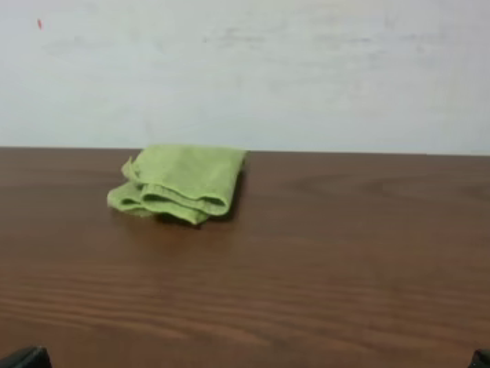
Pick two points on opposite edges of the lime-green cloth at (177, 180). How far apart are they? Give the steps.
Physical size ≈ 13.3 cm
Opposite edges: (122, 171), (237, 190)
Apparent size = √((237 - 122)² + (190 - 171)²) = 117 px
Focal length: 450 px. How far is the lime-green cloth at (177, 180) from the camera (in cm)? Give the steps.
Depth = focal length × physical size / apparent size = 450 × 13.3 / 117 = 51.2 cm
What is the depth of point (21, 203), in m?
0.53
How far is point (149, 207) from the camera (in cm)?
46.1
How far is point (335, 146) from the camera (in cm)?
64.3
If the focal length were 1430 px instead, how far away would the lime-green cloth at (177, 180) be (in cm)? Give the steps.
Depth = focal length × physical size / apparent size = 1430 × 13.3 / 117 = 162.6 cm
